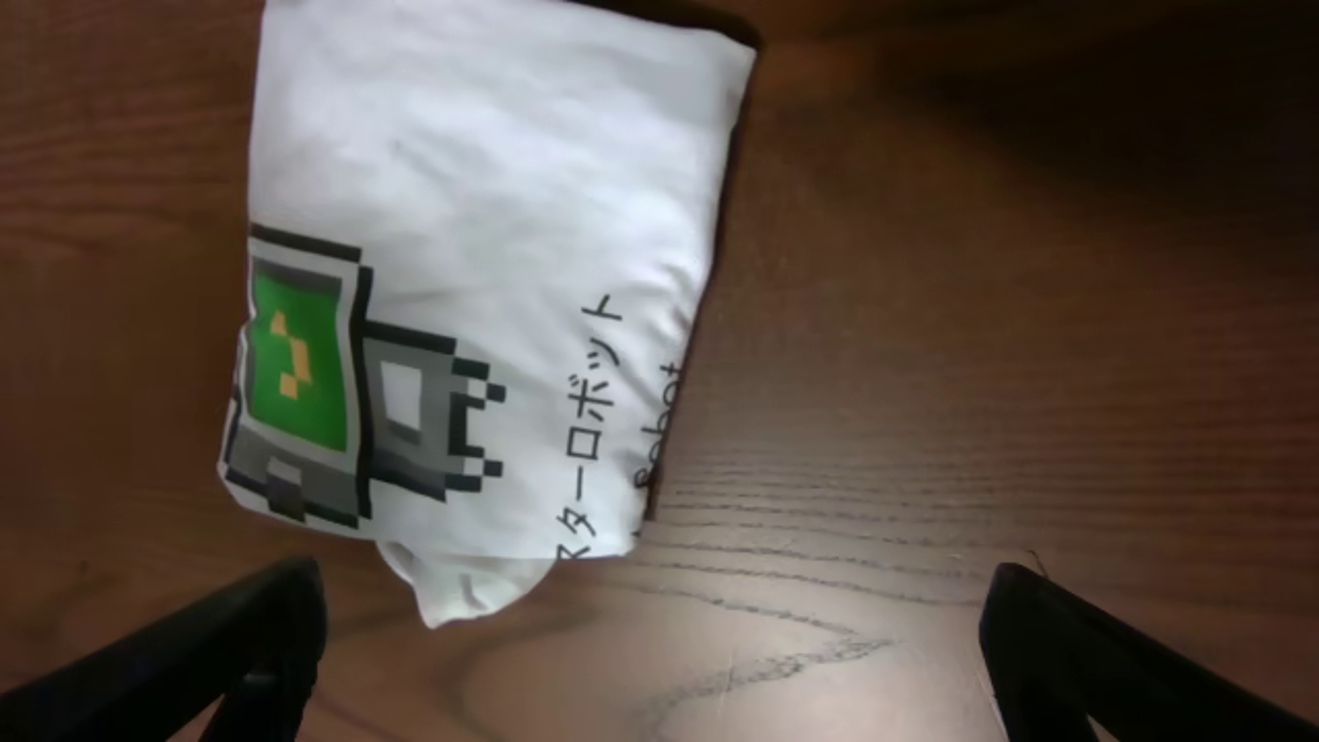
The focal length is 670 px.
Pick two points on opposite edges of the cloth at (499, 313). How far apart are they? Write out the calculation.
True size: about 16.7 cm
Opposite edges: (250, 263), (682, 351)
Size in the image = sqrt((682 - 250)^2 + (351 - 263)^2) = 441 px
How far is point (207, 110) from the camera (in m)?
0.315
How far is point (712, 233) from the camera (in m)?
0.223
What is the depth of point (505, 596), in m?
0.273
